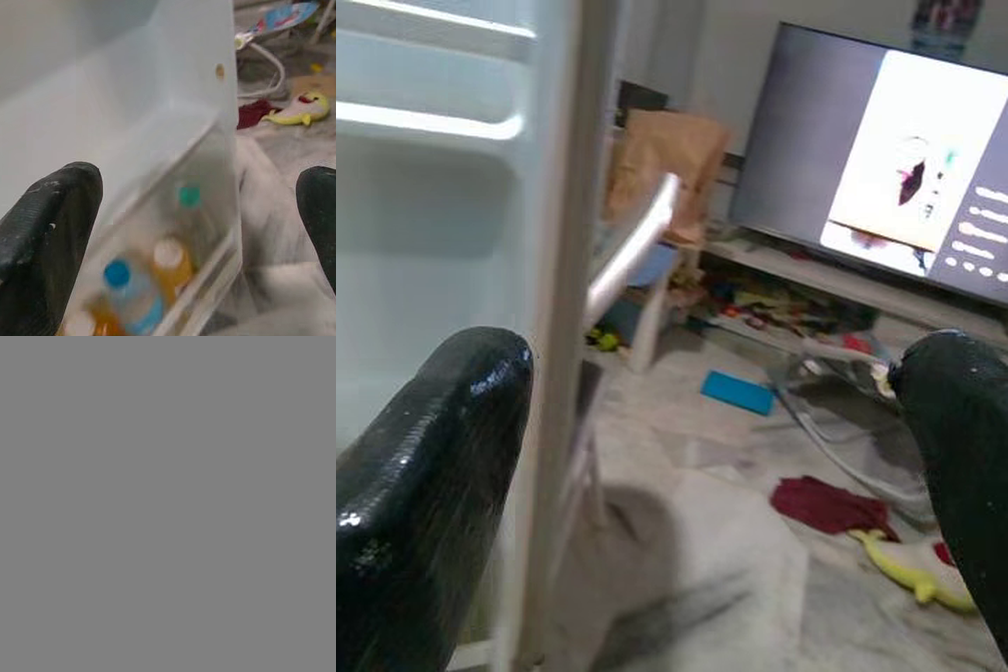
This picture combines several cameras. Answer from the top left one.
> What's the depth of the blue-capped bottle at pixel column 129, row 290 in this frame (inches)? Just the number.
15.6
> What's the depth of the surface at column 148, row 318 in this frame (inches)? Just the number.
17.0
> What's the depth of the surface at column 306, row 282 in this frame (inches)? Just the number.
31.9
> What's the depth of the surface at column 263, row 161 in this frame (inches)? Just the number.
43.8
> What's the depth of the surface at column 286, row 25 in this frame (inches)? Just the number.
48.5
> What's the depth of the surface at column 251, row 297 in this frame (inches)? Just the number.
31.7
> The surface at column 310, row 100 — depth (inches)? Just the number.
47.8
